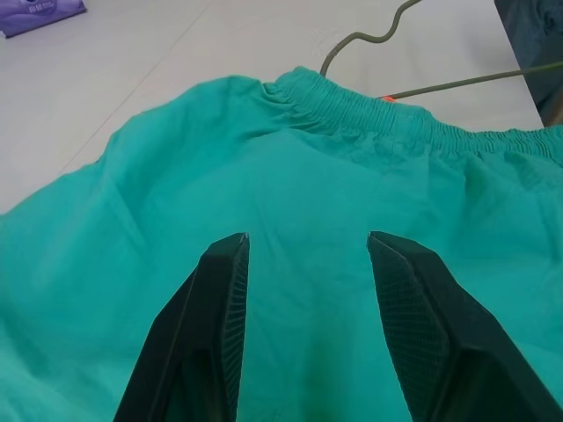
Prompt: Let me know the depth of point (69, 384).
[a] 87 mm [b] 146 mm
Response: b

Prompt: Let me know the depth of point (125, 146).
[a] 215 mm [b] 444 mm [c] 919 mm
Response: a

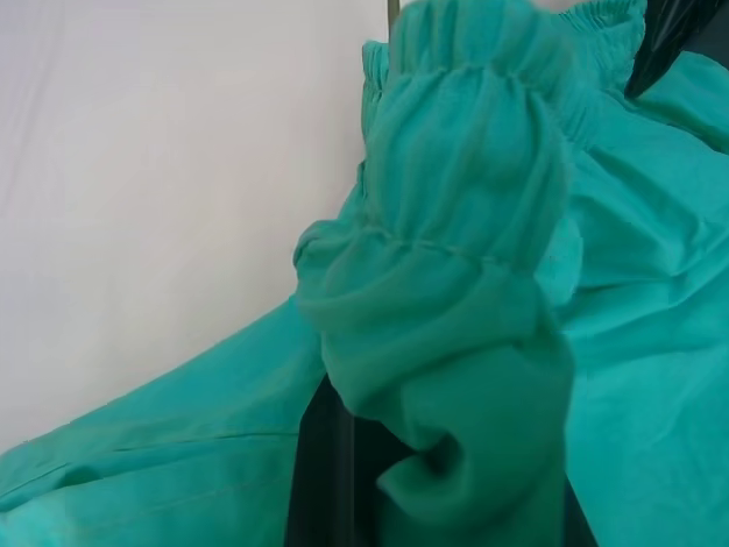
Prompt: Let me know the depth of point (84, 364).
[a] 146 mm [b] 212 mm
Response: b

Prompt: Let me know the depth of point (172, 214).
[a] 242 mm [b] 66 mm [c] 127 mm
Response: a

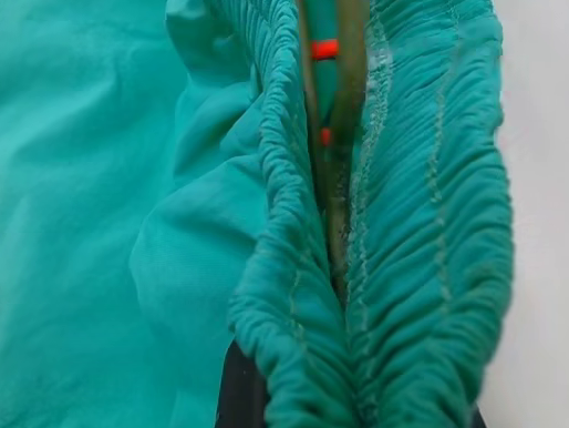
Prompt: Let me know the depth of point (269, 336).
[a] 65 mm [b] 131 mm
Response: a

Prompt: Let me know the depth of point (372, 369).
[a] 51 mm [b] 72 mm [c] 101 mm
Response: b

